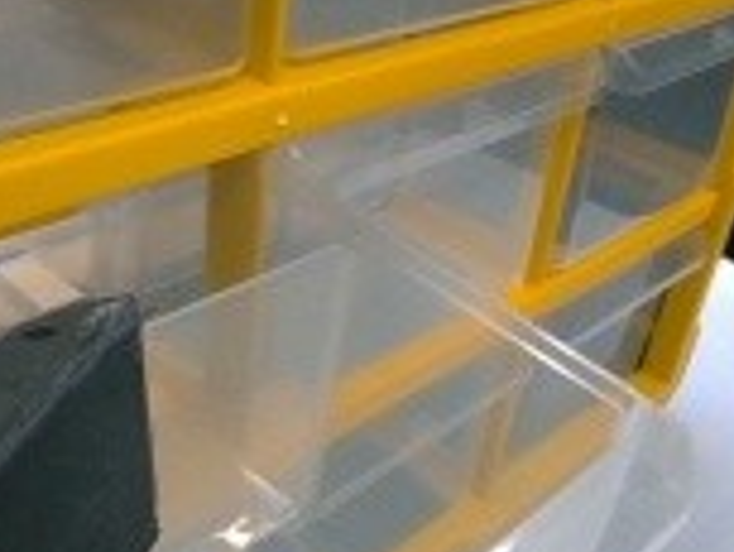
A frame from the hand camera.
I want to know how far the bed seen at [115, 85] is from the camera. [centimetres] No bed in view.
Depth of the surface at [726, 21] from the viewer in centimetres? Roughly 33.5 centimetres.
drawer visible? Yes.
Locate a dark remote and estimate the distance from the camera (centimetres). Dark remote not visible.
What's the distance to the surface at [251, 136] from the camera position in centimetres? Roughly 20.4 centimetres.
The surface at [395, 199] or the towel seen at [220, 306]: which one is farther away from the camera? Towel not found.
